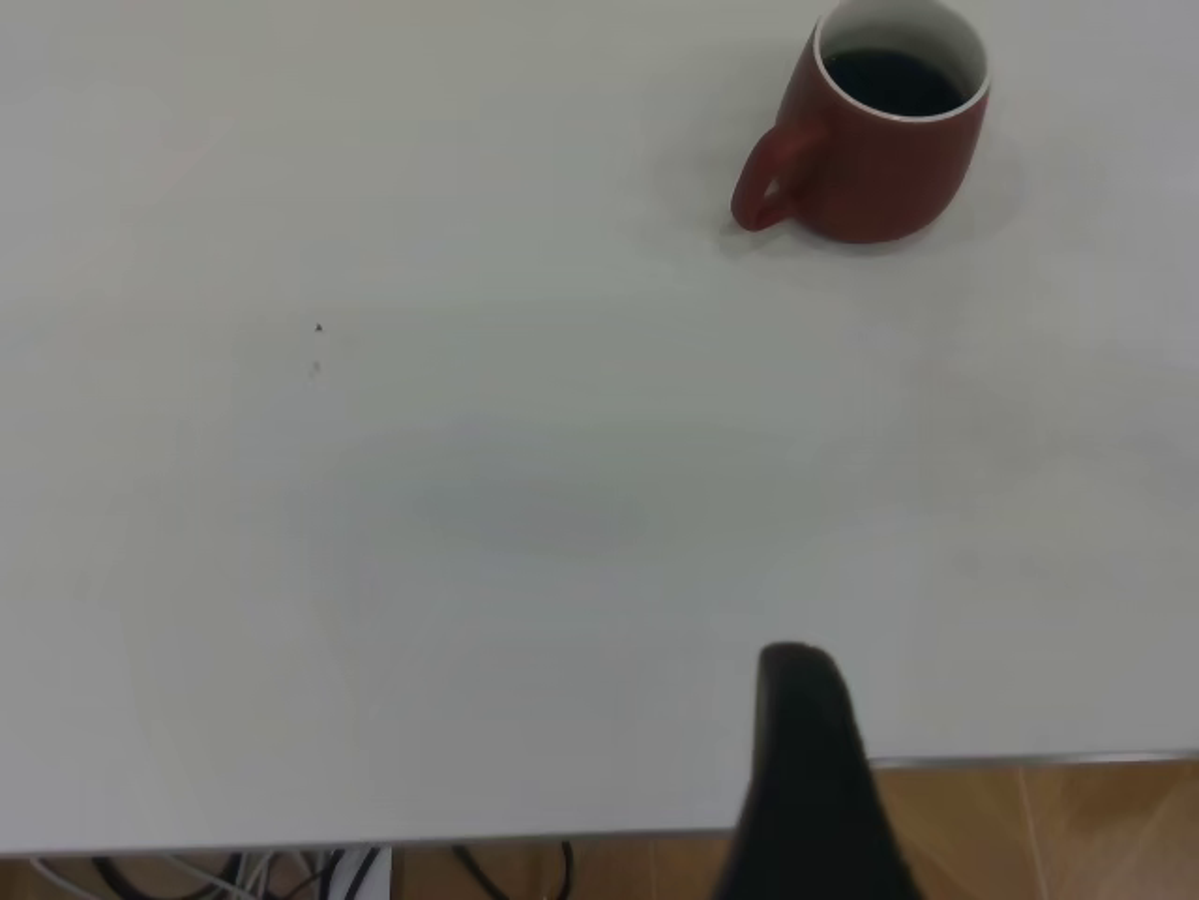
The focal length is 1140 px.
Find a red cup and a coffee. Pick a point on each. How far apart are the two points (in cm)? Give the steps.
Red cup: at (864, 173), depth ≈ 51.3 cm
Coffee: at (892, 83), depth ≈ 53.1 cm
Gap in the image plane ≈ 4.8 cm
Depth gap = 53.1 - 51.3 = 1.8 cm
Total distance = sqrt(gap in the image plane^2 + depth gap^2) = sqrt(4.8^2 + 1.8^2) = 5.1 cm
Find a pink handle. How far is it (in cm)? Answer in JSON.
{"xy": [789, 145], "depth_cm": 50.6}
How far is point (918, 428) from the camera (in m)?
0.524
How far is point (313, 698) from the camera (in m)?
0.467
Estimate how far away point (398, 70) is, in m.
0.611
